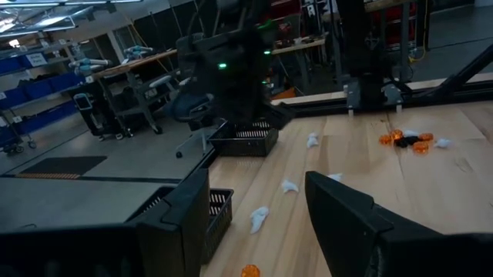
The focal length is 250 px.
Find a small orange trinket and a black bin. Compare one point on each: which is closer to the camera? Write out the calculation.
Small orange trinket: at (420, 146), depth ≈ 44.0 cm
Black bin: at (239, 139), depth ≈ 56.1 cm
Compare the depths: 44.0 < 56.1
Answer: small orange trinket
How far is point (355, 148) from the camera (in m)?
0.496
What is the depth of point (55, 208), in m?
2.329
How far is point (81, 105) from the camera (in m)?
3.658
